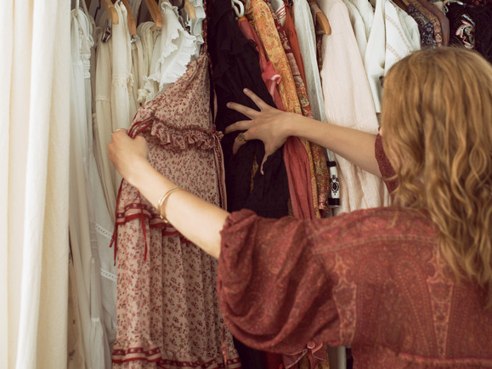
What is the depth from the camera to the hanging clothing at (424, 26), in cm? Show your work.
Edge pixels: (415, 0), (436, 46)
Physical span across the view ≈ 17.8 cm
Apparent span = √((436 - 415)² + (46 - 0)²) = 51 px
Focal length ≈ 510 px
Depth = focal length × physical span / apparent span = 510 × 17.8 / 51 = 178.0 cm
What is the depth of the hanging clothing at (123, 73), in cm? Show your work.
Edge pixels: (118, 2), (124, 129)
Physical span across the view ≈ 33.8 cm
Apparent span = √((124 - 118)² + (129 - 2)²) = 127 px
Depth = focal length × physical span / apparent span = 510 × 33.8 / 127 = 135.7 cm
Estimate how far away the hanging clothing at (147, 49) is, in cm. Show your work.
Edge pixels: (148, 21), (148, 101)
Physical span across the view ≈ 22.8 cm
Apparent span = 101 - 21 = 80 px
Depth = focal length × physical span / apparent span = 510 × 22.8 / 80 = 145.3 cm
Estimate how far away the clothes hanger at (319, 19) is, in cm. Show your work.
Edge pixels: (313, 0), (322, 35)
Physical span across the view ≈ 11.8 cm
Apparent span = √((322 - 313)² + (35 - 0)²) = 36 px
Depth = focal length × physical span / apparent span = 510 × 11.8 / 36 = 167.2 cm
